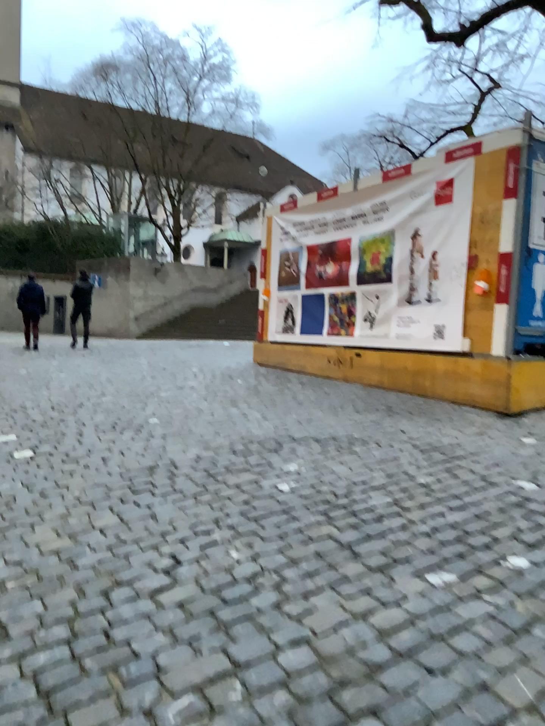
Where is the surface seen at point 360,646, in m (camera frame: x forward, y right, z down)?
(2.09, 0.31, 1.02)

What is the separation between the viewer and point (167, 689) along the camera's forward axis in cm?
187

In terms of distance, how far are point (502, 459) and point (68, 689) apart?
3256 mm

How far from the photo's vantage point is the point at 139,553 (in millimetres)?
2783

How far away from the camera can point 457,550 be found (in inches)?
111

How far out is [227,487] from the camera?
3.66 m

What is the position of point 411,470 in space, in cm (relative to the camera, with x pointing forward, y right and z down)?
(397, 93, 77)

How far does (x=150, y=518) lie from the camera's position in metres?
3.17

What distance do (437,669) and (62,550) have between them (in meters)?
1.75

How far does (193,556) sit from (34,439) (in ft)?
7.71

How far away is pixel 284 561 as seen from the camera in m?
2.71

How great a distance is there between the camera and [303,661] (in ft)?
6.59

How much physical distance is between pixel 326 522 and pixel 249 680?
1.31 meters

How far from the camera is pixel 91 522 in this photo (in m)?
3.13

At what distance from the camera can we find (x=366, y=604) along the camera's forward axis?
2355 millimetres

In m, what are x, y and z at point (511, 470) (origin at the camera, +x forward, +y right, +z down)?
(3.95, 1.58, 0.76)
